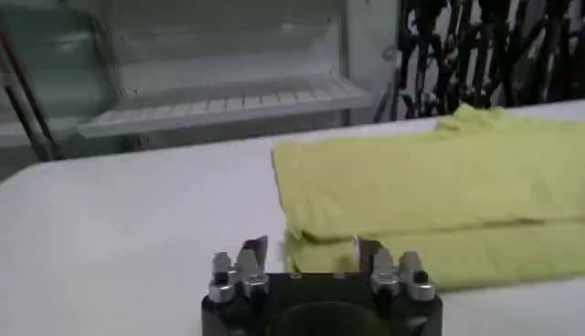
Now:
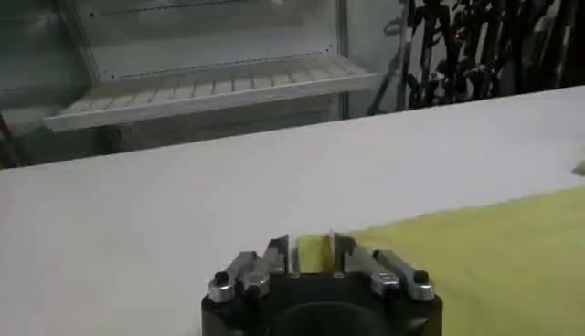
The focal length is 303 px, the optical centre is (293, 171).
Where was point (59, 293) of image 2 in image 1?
[114, 238]
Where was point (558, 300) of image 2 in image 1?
[460, 244]
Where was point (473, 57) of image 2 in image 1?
[463, 78]
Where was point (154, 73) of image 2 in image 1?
[173, 89]
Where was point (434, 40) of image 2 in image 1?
[427, 64]
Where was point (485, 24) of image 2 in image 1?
[474, 50]
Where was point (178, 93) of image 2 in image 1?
[194, 107]
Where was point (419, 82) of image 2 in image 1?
[413, 101]
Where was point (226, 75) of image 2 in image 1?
[237, 92]
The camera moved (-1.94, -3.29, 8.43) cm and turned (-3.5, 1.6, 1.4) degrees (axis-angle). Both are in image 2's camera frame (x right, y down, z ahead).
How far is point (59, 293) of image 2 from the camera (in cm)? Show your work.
Match in image 1: (114, 238)
Lens distortion: small
Without the rotation = (114, 238) rotated by (3.5, -1.6, -1.4) degrees = (106, 224)
Disparity in y = 224 - 293 = -69 px
Pixels from centre = 224 - 171 = 53 px
Depth = (focal length * move down - pixels from centre * move ahead) / disparity = (303 * (-3.29) - 53 * 8.43) / (-69) = (-996.87 - 446.79) / (-69) = -1443.66 / (-69) = 20.9 cm
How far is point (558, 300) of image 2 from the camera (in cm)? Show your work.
Match in image 1: (460, 244)
Lens distortion: small
Without the rotation = (460, 244) rotated by (3.5, -1.6, -1.4) degrees = (449, 220)
Disparity in x = 449 - 558 = -109 px
Pixels from centre = 449 - 293 = 156 px
Depth = (focal length * move right - pixels from centre * move ahead) / disparity = (303 * (-1.94) - 156 * 8.43) / (-109) = (-587.82 - 1315.08) / (-109) = -1902.9 / (-109) = 17.5 cm
